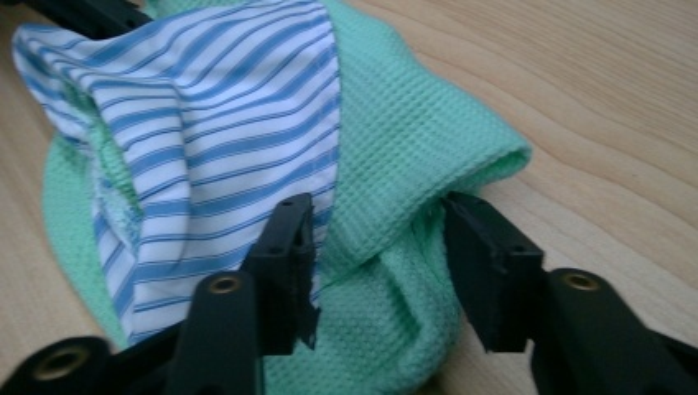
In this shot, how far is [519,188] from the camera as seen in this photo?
119 millimetres

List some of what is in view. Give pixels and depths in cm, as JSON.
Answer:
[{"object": "striped cloth", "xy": [223, 116], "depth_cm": 11.3}]

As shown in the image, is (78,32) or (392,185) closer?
(392,185)

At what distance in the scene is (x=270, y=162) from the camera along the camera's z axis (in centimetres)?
10.3

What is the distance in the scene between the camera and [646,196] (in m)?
0.12

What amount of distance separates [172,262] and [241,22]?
8.7 centimetres

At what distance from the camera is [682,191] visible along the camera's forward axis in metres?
0.12

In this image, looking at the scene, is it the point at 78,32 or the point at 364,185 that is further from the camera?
the point at 78,32

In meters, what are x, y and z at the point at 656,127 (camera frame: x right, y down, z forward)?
(0.110, -0.025, 0.127)

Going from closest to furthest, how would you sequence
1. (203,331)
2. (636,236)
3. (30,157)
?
(203,331) < (636,236) < (30,157)

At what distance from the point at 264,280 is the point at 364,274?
0.03 metres

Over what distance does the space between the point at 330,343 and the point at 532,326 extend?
4.3 cm

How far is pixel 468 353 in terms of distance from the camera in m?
0.10

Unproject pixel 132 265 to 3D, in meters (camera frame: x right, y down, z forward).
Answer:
(-0.057, 0.018, 0.094)

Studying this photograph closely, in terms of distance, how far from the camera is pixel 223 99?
0.12 m

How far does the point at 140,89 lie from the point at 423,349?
108 mm

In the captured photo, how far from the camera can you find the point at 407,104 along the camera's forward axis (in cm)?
9.3

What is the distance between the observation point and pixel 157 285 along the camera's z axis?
0.284ft
